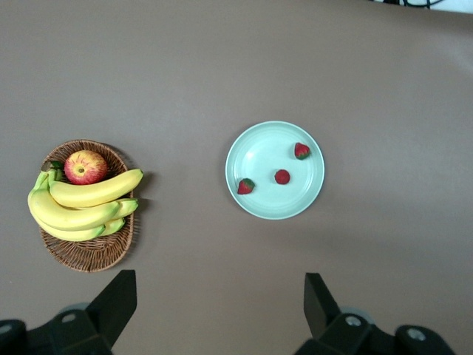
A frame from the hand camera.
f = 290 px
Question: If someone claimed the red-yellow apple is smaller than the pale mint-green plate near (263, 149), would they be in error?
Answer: No.

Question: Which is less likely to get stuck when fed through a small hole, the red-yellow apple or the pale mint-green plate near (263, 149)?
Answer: The red-yellow apple.

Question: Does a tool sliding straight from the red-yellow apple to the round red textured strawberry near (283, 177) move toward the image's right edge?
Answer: Yes.

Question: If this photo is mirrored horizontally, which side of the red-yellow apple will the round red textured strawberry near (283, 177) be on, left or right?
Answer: Left.

